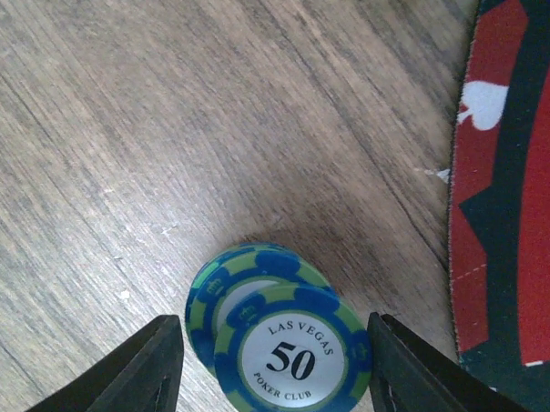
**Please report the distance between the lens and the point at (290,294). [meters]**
Roughly 0.08 m.

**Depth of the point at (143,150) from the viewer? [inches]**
Roughly 4 in.

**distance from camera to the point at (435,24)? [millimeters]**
Roughly 102 mm.

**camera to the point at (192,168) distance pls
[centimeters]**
Roughly 11 cm.

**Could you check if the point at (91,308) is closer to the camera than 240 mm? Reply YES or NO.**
YES.

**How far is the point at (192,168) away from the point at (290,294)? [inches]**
Roughly 2 in.

